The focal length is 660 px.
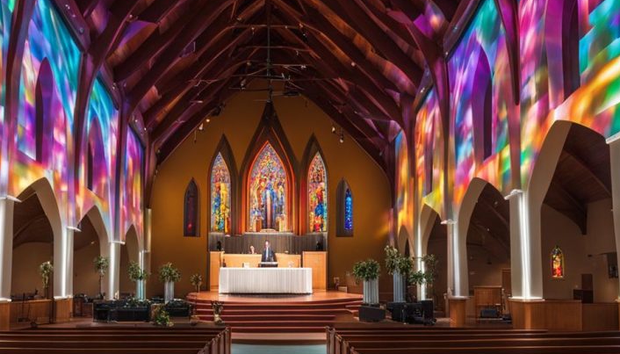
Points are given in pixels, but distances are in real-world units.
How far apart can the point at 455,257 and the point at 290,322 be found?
453 centimetres

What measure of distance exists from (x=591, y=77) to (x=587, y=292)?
37.5 feet

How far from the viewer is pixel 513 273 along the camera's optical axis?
40.1 ft

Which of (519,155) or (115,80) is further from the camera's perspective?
(115,80)

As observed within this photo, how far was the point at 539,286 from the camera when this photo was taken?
38.2 ft

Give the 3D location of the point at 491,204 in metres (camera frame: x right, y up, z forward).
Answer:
(5.57, -0.84, 20.80)

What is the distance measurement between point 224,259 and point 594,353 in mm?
20573

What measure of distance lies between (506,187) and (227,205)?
652 inches

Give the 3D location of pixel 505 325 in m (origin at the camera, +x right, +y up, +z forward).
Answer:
(4.51, -3.44, 15.68)

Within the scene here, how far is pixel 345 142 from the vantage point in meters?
28.0

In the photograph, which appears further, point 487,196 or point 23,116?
point 487,196

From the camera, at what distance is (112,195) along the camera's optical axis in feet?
64.9

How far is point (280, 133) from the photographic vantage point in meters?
27.7

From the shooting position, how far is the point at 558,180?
19108 millimetres

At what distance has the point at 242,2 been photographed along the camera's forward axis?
2150 cm

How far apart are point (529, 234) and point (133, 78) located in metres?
13.6

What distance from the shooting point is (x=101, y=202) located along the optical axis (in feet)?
60.3

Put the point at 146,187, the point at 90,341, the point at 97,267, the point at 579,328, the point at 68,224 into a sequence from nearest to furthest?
the point at 90,341
the point at 579,328
the point at 68,224
the point at 97,267
the point at 146,187

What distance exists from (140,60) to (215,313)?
744cm

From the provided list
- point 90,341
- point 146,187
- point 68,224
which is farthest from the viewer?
point 146,187

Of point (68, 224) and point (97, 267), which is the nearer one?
point (68, 224)

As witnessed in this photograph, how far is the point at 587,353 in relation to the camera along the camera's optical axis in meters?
5.96

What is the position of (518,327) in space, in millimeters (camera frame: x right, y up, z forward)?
(3686, -2663, 12016)
